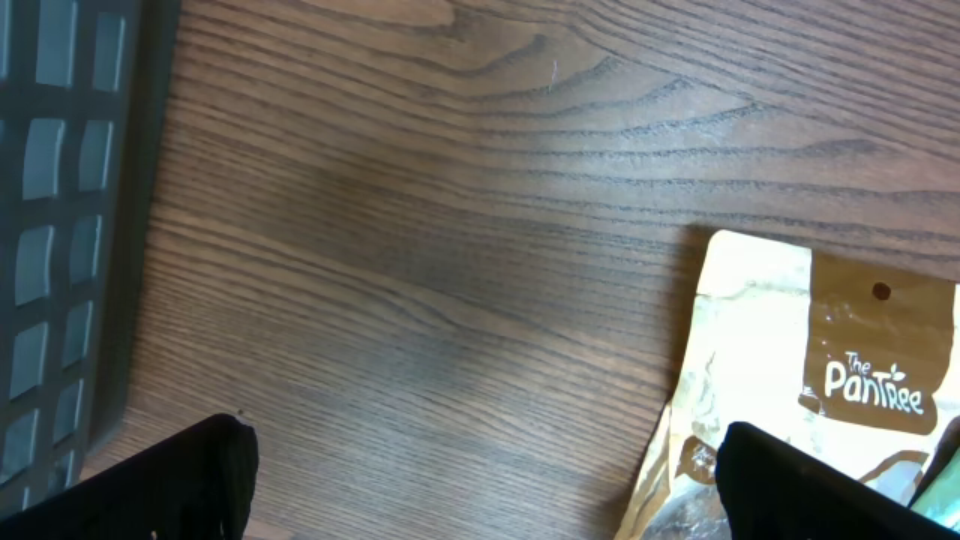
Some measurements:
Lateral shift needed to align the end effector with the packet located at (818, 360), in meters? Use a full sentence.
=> With respect to the gripper tips, the lateral displacement of the packet located at (818, 360) is 0.133 m to the right.
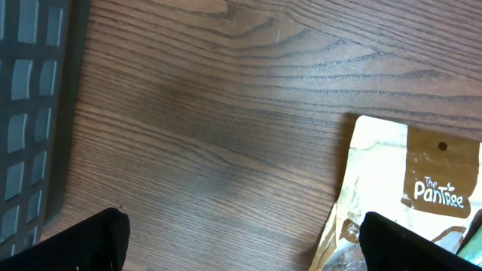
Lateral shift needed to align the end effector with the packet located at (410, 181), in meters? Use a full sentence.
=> With respect to the gripper tips, the lateral displacement of the packet located at (410, 181) is 0.133 m to the right.
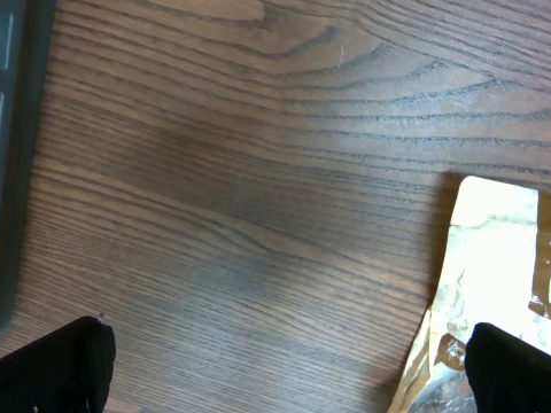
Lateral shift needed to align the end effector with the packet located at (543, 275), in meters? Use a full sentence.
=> With respect to the gripper tips, the lateral displacement of the packet located at (543, 275) is 0.133 m to the right.
